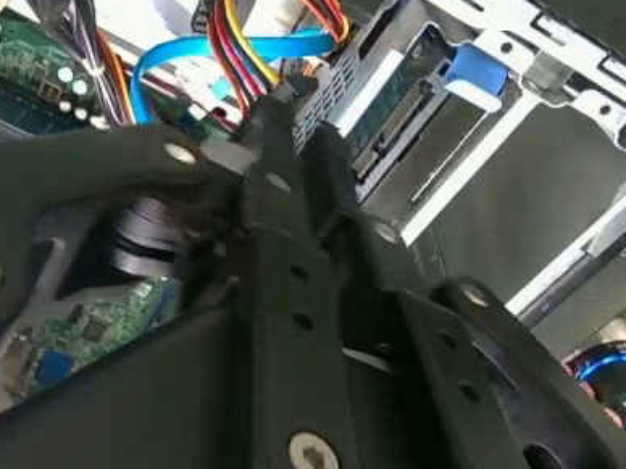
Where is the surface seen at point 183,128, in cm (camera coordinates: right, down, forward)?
(-6.2, -5.0, 29.7)

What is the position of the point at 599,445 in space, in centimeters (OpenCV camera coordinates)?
(4.1, 3.0, 9.8)

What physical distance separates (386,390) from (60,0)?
0.598ft

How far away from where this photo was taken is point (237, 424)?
2.72 inches

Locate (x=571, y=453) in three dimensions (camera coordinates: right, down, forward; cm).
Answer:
(3.8, 3.2, 10.1)

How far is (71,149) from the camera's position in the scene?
9.3cm

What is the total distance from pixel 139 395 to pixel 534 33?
0.138m

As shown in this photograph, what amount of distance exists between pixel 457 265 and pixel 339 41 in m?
0.122

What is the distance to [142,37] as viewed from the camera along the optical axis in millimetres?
331

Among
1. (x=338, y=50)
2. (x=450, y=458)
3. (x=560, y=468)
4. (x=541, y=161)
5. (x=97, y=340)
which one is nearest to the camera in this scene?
(x=450, y=458)

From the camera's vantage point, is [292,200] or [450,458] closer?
[450,458]

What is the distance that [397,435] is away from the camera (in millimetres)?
84

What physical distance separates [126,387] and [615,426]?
0.249ft

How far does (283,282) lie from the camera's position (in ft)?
0.288

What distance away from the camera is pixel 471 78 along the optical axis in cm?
17.9

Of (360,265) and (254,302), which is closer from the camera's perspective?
(254,302)

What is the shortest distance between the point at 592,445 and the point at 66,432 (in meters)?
0.075

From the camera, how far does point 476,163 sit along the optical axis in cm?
20.5

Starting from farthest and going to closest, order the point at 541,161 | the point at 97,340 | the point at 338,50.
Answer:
the point at 97,340 → the point at 541,161 → the point at 338,50

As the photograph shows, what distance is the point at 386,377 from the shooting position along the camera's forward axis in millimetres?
93

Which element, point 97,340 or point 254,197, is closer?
point 254,197

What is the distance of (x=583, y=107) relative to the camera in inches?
7.41

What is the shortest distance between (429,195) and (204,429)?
155 millimetres
